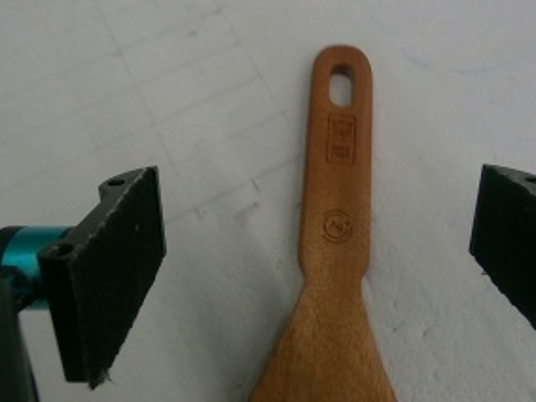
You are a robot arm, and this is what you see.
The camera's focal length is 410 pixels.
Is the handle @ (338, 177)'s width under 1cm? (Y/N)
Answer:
N
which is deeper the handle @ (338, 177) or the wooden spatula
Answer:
the handle
